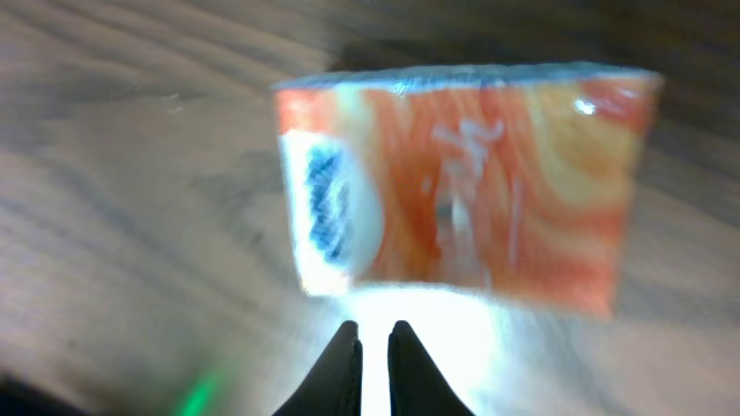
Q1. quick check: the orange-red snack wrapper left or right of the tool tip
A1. right

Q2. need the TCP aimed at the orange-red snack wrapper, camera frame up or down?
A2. up

